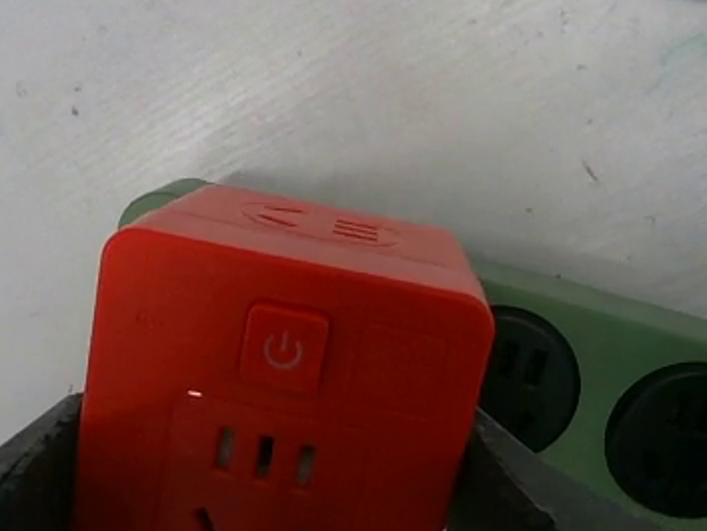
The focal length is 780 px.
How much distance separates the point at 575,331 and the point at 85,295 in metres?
0.144

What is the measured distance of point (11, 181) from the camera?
0.765ft

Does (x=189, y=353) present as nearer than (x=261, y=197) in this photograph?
Yes

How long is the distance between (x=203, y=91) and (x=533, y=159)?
92 mm

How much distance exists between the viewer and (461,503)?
0.123m

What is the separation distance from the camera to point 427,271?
12.6 cm

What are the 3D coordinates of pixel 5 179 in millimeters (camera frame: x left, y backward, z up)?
(106, -233, 26)

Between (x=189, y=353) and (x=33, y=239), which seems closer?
(x=189, y=353)

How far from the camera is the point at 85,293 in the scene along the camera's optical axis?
0.774 feet

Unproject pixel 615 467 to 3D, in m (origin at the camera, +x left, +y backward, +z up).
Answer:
(-0.060, -0.180, -0.046)

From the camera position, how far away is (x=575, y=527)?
0.086 meters

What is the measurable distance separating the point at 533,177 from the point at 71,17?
0.451ft

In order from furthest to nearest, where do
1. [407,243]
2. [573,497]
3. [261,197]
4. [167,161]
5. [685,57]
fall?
[167,161] > [685,57] > [261,197] > [407,243] > [573,497]

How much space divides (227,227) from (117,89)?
4.53 inches

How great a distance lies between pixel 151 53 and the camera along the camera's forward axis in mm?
219

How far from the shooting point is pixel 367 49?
0.209 metres

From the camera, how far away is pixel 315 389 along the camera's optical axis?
0.377ft

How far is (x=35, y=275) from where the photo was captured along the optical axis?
0.238 m

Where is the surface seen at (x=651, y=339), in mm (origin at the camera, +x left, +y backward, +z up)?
(-67, -179, -17)

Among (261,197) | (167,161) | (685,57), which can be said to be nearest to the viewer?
(261,197)

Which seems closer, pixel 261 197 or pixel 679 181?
pixel 261 197

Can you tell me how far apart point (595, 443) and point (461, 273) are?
7.7 cm
